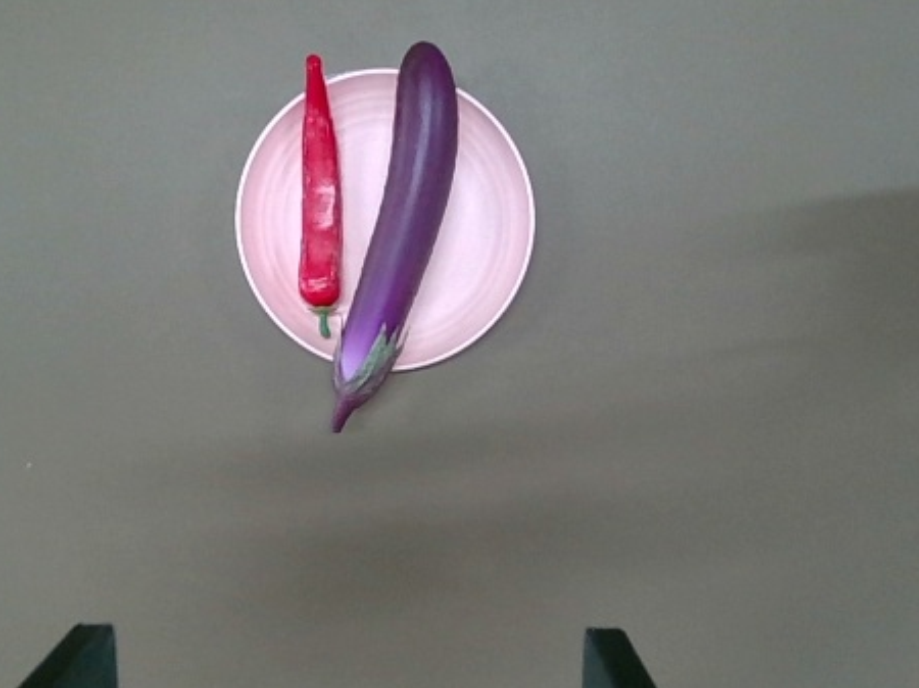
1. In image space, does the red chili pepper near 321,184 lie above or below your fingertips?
In the picture, the red chili pepper near 321,184 is above the fingertips.
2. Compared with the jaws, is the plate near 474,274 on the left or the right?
Right, no doubt.
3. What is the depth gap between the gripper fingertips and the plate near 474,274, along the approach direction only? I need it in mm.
It's 380 millimeters.
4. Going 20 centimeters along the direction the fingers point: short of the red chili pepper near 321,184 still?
Yes
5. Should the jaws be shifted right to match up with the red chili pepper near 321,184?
No
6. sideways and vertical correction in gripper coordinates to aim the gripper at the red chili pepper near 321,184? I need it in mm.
You'd move 43 millimeters left and 135 millimeters up.
